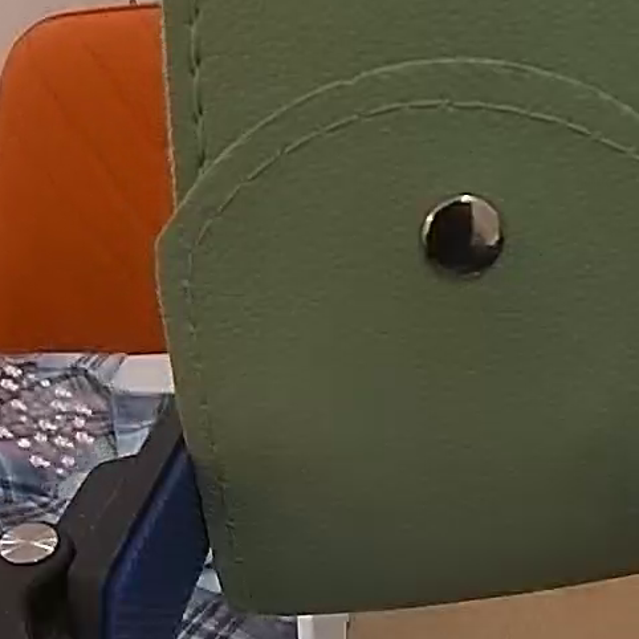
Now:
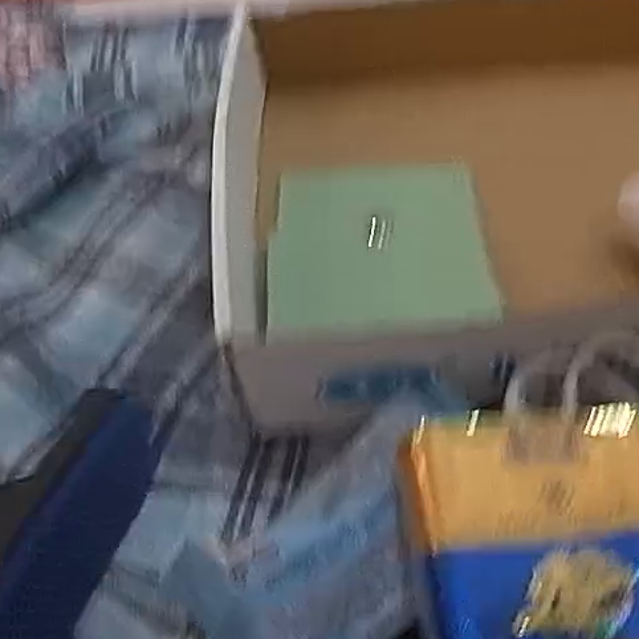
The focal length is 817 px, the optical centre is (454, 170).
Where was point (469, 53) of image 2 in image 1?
hidden
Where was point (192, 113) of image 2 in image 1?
hidden
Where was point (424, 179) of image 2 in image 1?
[538, 622]
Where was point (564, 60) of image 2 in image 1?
out of view
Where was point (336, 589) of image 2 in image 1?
out of view
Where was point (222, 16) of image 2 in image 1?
hidden
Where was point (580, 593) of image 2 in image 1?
out of view
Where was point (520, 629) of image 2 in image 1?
out of view
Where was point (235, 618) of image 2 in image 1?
out of view
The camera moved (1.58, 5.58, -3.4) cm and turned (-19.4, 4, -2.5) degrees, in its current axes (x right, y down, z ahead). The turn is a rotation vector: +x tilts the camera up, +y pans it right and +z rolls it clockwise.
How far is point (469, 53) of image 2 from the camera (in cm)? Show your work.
Match in image 1: hidden, so can't triangulate
Depth by eye ≈ 36.0 cm
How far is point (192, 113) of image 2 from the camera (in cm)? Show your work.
Match in image 1: hidden, so can't triangulate
Depth by eye ≈ 33.8 cm
